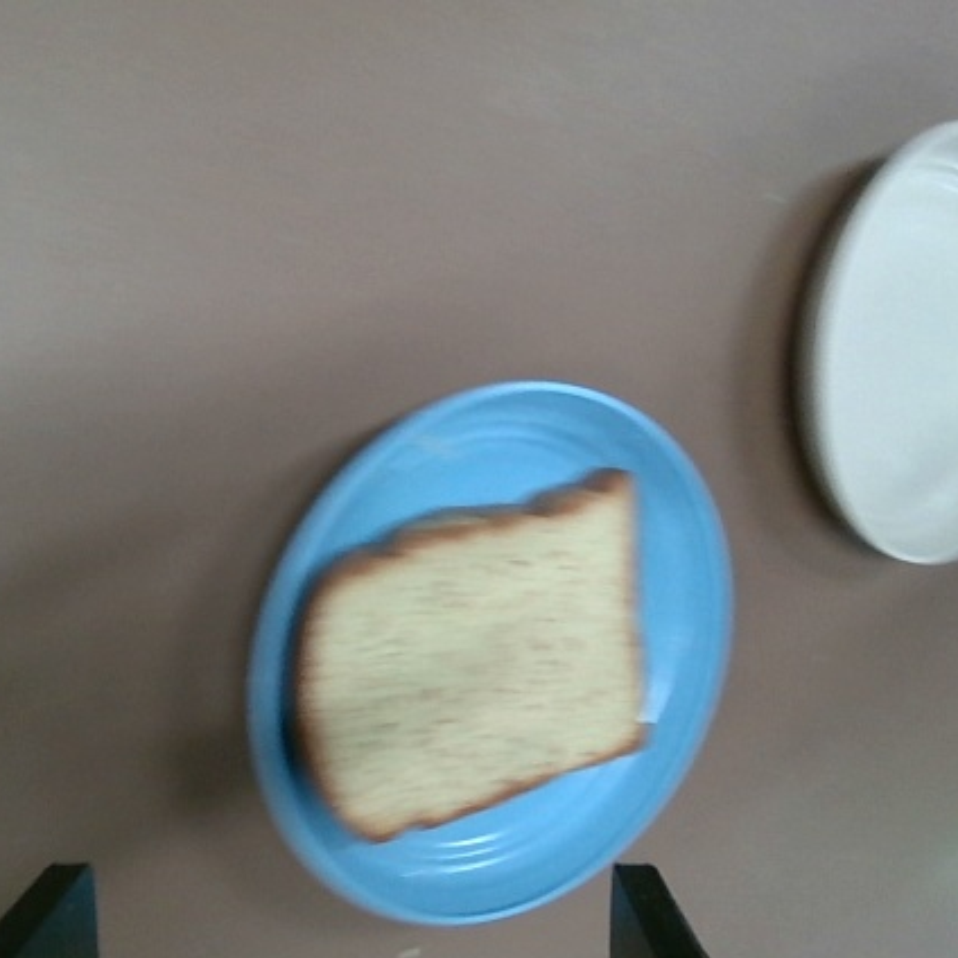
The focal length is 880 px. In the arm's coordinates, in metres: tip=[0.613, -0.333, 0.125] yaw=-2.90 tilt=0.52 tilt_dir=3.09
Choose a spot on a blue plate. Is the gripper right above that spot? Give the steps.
Blue plate: at (502, 441)
Going straight down, the gripper lands at: (174, 662)
Error right in the image ≈ 0.118 m
Error up in the image ≈ 0.065 m
Image right, in the arm's axes = (cos(yaw), sin(yaw)) = (cos(-2.90), sin(-2.90)) = (-0.971, -0.239)
Image up, in the arm's axes = (-sin(yaw), cos(yaw)) = (0.239, -0.971)
Move = error right · image right + error up · image up = 0.118 · (-0.971, -0.239) + 0.065 · (0.239, -0.971) = (-0.099, -0.091) m
Target = tip + move = (0.613, -0.333) + (-0.099, -0.091) = (0.514, -0.424) m
Distance to move = √((-0.099)² + (-0.091)²) = 0.134 m
Lined up (within 0.02 m)? 0.134 ≥ 0.02, so no
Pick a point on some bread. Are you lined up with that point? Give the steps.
Bread: at (466, 672)
Going straight down, the gripper lands at: (174, 662)
Error right in the image ≈ 0.095 m
Error up in the image ≈ -0.014 m
Image right, in the arm's axes = (cos(yaw), sin(yaw)) = (cos(-2.90), sin(-2.90)) = (-0.971, -0.239)
Image up, in the arm's axes = (-sin(yaw), cos(yaw)) = (0.239, -0.971)
Move = error right · image right + error up · image up = 0.095 · (-0.971, -0.239) + (-0.014) · (0.239, -0.971) = (-0.096, -0.009) m
Target = tip + move = (0.613, -0.333) + (-0.096, -0.009) = (0.517, -0.342) m
Distance to move = √((-0.096)² + (-0.009)²) = 0.096 m
Lined up (within 0.02 m)? 0.096 ≥ 0.02, so no
